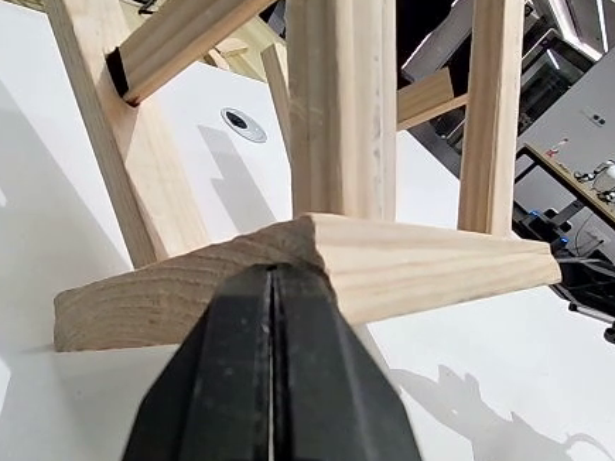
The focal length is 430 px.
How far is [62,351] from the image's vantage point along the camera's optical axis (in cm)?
17.0

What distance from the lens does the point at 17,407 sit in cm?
14.5

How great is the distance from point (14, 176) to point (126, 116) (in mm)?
89

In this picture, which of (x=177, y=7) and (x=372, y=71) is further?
(x=177, y=7)

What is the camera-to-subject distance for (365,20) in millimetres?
116

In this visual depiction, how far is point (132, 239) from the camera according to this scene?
17.5 cm

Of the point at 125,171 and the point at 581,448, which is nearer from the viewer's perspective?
the point at 125,171

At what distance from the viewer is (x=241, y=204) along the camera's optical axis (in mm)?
350

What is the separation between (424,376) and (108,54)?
29.8 cm

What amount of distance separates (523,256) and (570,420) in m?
0.340

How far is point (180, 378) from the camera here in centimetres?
6.3

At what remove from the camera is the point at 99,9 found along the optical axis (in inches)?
7.69

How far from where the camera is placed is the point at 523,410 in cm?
38.5

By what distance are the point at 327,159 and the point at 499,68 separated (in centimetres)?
14.3

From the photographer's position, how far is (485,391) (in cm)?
37.2

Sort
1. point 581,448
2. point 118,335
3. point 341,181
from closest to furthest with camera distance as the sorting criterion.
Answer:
point 341,181 → point 118,335 → point 581,448

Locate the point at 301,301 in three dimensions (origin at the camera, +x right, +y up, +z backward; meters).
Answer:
(-0.001, -0.013, -0.076)

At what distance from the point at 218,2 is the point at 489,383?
0.368 metres

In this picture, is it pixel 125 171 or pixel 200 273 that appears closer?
pixel 200 273

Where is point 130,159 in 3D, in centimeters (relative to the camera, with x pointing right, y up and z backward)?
(-7.5, 3.0, -17.9)

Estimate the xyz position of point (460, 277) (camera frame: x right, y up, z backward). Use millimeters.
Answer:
(47, -15, -136)

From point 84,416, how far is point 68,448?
1.4cm

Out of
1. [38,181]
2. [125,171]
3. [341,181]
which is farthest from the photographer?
[38,181]
